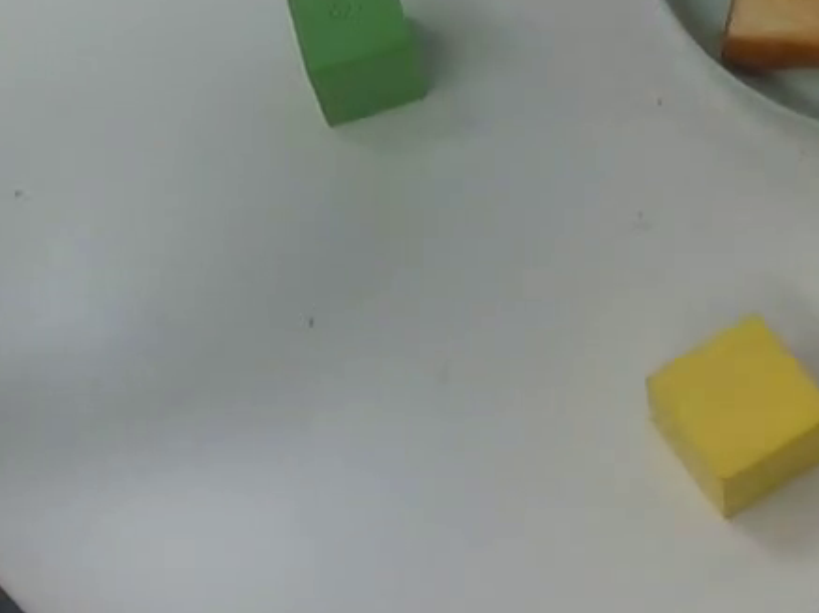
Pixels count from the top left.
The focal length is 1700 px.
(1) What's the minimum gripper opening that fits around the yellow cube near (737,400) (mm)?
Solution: 40
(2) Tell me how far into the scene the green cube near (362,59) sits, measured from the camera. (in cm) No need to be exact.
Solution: 53
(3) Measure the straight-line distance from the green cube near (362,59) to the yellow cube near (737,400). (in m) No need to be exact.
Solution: 0.16
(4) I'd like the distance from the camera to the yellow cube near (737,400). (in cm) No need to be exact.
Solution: 45
